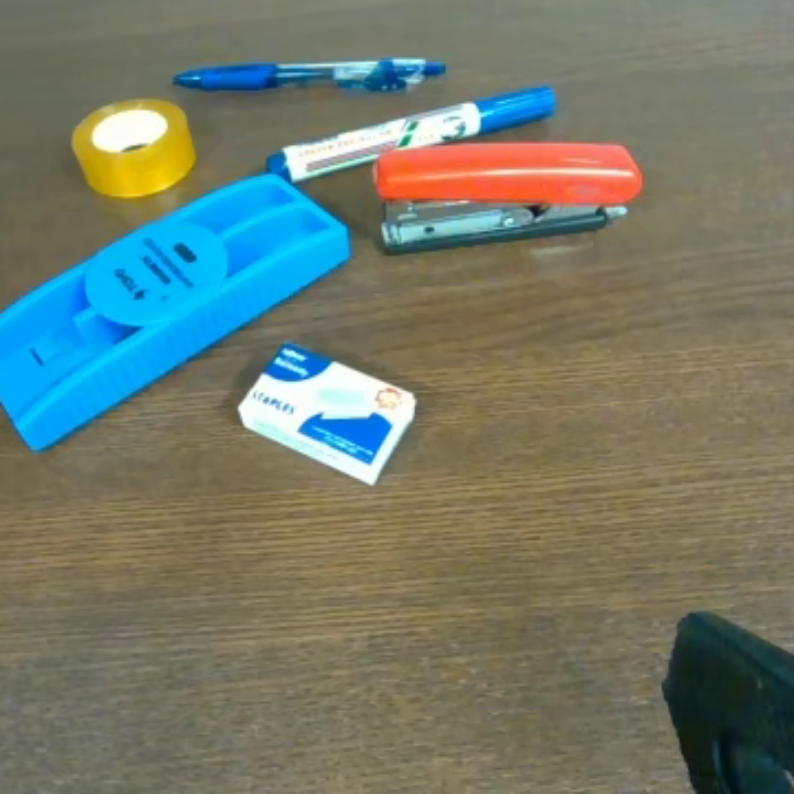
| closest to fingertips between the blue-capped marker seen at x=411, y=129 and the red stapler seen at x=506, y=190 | the red stapler |
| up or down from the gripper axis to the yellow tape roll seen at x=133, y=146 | up |
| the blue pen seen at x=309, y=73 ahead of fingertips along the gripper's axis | 34 centimeters |
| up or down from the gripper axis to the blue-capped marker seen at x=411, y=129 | up |
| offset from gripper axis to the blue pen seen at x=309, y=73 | left by 1 centimeter, up by 6 centimeters |
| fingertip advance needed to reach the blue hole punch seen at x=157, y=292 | 18 centimeters |
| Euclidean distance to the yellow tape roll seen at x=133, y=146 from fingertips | 30 centimeters |
